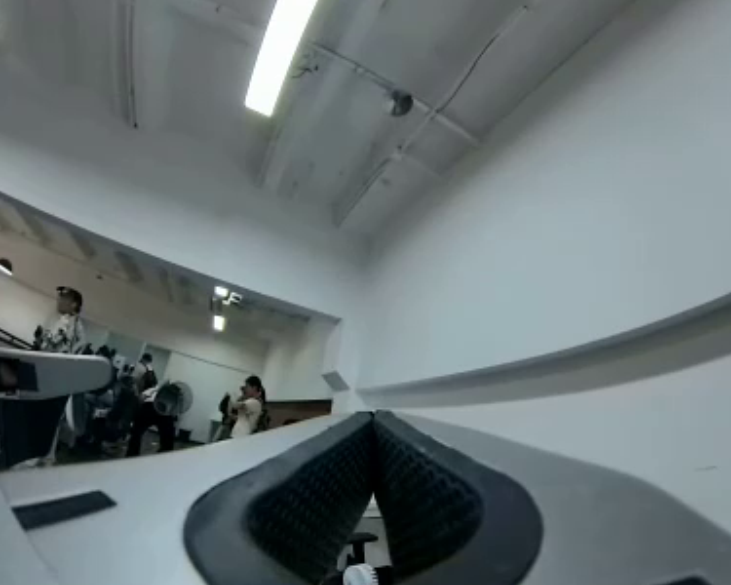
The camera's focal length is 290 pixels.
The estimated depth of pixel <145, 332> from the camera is 195.9 in.
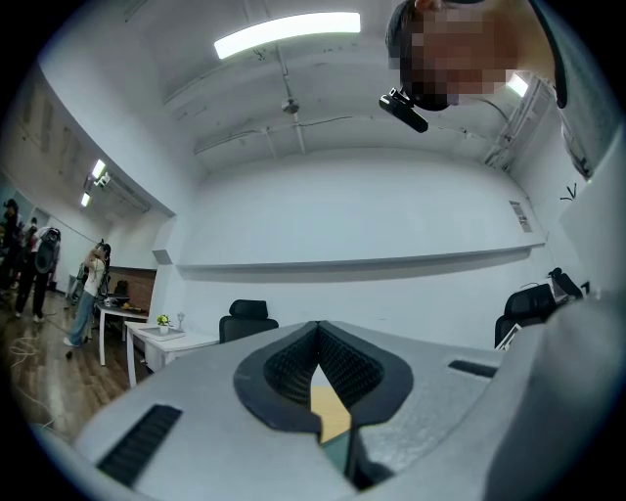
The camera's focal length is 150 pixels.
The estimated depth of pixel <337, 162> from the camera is 66.7 in.
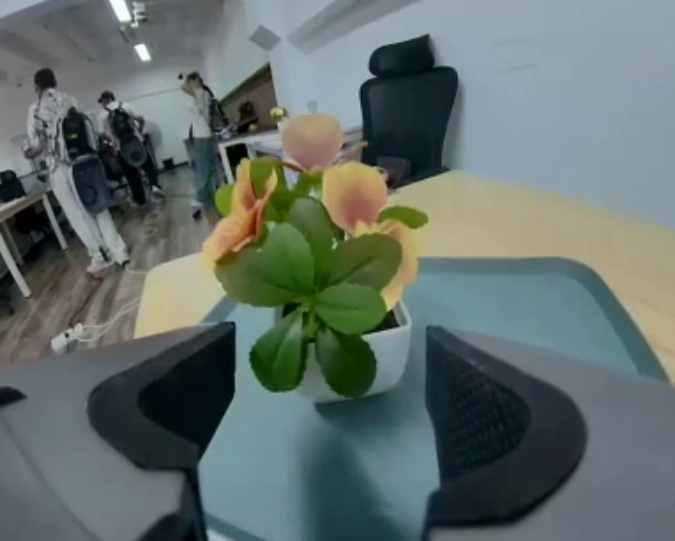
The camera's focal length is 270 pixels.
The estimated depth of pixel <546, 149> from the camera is 29.3 in.
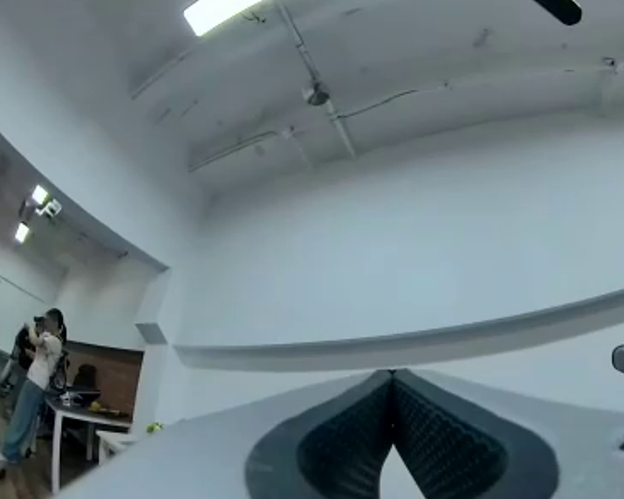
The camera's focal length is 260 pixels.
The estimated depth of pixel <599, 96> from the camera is 43.2 in.
